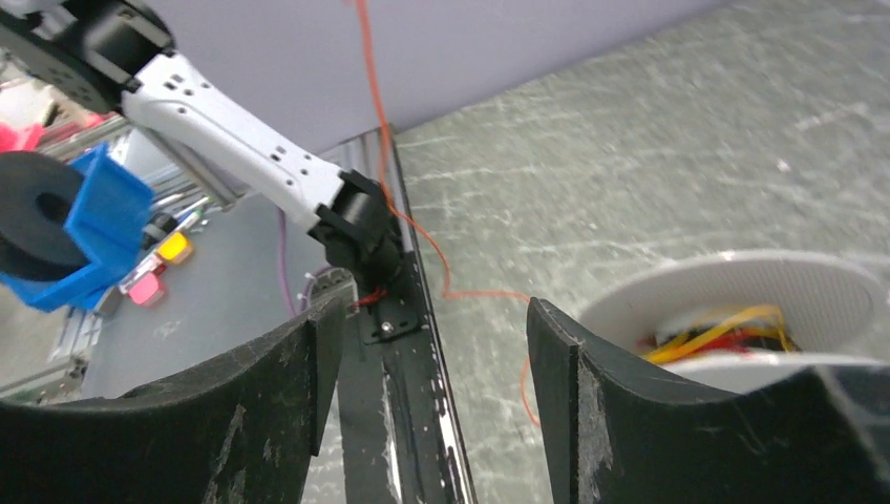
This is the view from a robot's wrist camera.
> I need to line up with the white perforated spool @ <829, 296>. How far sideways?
Right 238 mm.
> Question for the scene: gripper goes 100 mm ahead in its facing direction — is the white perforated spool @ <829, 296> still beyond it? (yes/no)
No.
